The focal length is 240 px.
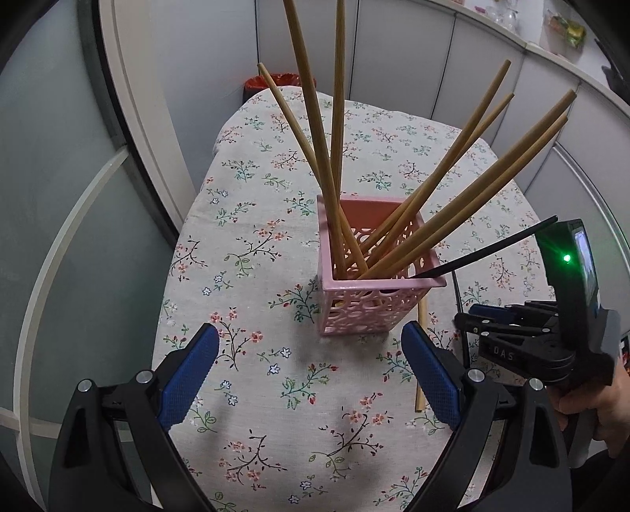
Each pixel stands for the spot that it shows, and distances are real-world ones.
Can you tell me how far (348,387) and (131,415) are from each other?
0.174 meters

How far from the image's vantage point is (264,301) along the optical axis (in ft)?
0.746

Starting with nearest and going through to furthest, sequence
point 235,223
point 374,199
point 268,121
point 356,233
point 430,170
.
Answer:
point 374,199, point 356,233, point 235,223, point 430,170, point 268,121

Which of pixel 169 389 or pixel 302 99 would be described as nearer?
pixel 169 389

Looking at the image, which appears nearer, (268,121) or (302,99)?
(268,121)

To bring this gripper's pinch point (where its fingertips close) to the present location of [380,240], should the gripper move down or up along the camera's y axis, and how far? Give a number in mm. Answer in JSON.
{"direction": "up", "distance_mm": 50}

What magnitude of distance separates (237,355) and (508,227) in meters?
0.428

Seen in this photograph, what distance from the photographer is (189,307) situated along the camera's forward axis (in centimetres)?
21.6

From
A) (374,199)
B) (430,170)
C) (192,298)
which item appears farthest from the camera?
(430,170)

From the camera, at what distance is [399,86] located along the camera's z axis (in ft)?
2.594

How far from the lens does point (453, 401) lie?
0.061 m

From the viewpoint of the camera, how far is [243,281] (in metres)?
0.238

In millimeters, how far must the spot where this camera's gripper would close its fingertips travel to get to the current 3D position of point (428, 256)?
85

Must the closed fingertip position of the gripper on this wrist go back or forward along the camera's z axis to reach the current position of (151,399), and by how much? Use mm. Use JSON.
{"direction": "back", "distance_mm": 73}

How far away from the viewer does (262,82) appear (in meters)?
0.732

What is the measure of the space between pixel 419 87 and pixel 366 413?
1147mm

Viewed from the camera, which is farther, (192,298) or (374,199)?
(192,298)

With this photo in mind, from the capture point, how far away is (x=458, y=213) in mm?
102

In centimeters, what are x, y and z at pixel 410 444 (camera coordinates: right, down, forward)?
(8.6, 15.8, 15.1)

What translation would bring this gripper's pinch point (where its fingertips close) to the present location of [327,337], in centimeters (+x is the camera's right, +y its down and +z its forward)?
(1.5, 3.4, 7.9)

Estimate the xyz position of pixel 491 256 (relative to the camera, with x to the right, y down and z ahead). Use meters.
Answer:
(0.248, -0.006, 0.267)

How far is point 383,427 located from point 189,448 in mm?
167

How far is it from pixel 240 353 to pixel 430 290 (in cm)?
20.2

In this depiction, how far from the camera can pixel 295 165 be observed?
341mm

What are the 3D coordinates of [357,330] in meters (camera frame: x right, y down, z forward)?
(0.041, 0.061, 0.203)

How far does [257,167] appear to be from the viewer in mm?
334

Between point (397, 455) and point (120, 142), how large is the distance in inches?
14.98
